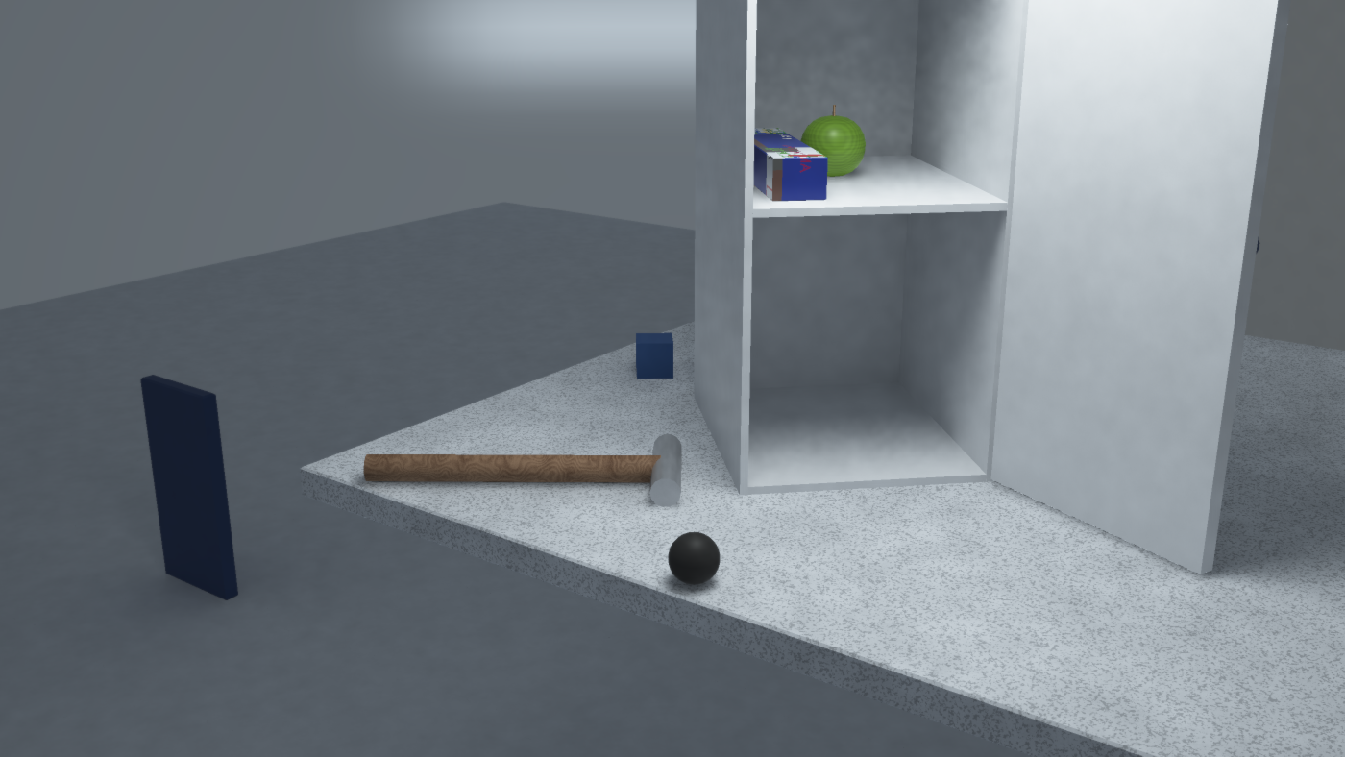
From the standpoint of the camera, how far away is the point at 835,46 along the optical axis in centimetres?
133.8

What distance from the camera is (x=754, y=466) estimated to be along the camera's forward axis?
1224 mm

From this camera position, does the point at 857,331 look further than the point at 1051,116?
Yes

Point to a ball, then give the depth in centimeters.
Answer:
(694, 558), 99.1 centimeters

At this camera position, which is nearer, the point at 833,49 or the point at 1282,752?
the point at 1282,752

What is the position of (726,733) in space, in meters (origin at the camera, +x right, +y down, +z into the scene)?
(0.100, 0.655, 2.453)

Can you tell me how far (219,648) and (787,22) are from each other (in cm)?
199.3

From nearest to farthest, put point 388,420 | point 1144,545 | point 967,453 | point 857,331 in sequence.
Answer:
point 1144,545 → point 967,453 → point 857,331 → point 388,420

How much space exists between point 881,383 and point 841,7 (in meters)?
0.402

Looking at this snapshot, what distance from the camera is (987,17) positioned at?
3.794 ft

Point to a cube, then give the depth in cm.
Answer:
(654, 355), 148.8 cm

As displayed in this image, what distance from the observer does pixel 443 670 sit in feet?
8.755

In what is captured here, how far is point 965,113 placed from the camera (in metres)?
1.218

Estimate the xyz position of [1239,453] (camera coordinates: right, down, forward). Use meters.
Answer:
(0.544, 0.072, 1.273)

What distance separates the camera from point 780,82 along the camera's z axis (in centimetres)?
134.2

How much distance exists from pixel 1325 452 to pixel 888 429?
416 mm

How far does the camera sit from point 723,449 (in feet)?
4.112

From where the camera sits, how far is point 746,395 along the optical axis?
1.150 meters

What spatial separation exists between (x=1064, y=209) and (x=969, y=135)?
0.163 m
